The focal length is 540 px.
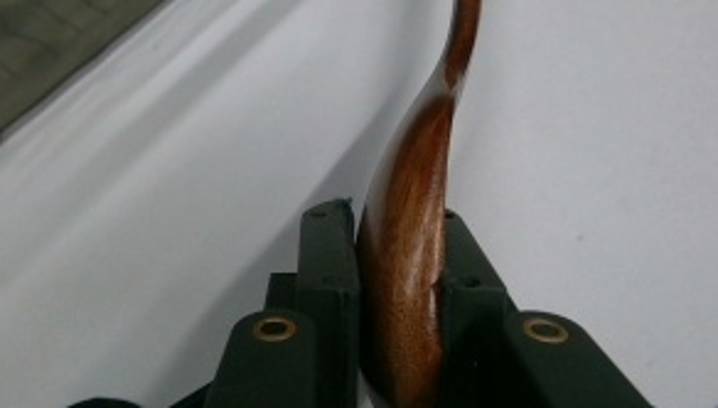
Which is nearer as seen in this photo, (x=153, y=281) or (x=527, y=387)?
(x=527, y=387)

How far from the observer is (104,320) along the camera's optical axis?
0.382 feet

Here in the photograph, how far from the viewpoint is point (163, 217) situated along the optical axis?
129 mm

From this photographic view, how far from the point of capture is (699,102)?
0.16m

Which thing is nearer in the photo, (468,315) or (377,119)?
(468,315)

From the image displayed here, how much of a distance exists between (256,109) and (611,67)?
106 mm

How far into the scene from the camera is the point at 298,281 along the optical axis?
3.12 inches

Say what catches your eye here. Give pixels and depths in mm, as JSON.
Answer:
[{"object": "reddish-brown wooden spoon", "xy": [416, 286], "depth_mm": 80}]

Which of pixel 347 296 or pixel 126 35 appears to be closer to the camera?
pixel 347 296

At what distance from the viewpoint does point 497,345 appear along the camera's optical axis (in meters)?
0.07

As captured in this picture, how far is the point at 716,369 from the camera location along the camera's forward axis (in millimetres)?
125

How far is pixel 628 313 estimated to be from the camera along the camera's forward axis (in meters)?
0.13

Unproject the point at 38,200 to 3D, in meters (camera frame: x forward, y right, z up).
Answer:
(0.128, -0.080, 0.001)

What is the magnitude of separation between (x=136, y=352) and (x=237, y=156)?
0.05m

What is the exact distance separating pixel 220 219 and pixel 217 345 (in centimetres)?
3.1

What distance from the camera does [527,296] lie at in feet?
0.42

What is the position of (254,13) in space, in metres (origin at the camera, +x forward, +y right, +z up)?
(0.162, -0.032, 0.058)

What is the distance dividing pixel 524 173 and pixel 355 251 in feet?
0.24
